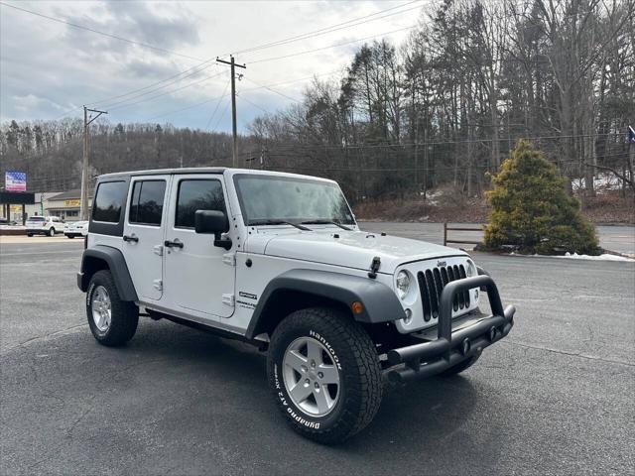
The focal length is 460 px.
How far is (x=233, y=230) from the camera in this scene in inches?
146

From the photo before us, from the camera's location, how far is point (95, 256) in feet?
16.8

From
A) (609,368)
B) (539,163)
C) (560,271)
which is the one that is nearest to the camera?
(609,368)

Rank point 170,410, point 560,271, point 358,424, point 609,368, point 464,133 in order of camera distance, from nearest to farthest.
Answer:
point 358,424
point 170,410
point 609,368
point 560,271
point 464,133

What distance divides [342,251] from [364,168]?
5111 cm

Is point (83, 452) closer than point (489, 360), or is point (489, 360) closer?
point (83, 452)

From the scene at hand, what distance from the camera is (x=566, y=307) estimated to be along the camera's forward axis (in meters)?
7.38

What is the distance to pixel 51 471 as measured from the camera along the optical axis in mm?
2697

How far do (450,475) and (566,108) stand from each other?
3744cm

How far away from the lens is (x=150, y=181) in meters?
4.73

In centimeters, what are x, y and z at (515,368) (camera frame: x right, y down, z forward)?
(196, 129, 452)

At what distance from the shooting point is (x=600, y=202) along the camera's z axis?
35.8m

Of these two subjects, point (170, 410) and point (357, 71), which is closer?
point (170, 410)

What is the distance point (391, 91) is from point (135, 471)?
5571 centimetres

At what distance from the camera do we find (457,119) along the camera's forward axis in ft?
161

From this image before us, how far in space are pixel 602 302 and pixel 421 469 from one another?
665 centimetres

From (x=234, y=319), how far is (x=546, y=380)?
289 cm

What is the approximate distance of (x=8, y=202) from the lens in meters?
59.8

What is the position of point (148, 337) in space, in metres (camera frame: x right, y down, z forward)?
(-2.06, 1.22, 5.57)

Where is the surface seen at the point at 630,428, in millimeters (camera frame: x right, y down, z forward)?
(2234, 1363, 3258)

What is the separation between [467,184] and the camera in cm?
4828

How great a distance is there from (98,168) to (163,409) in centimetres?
5845

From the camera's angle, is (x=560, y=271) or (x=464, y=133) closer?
(x=560, y=271)
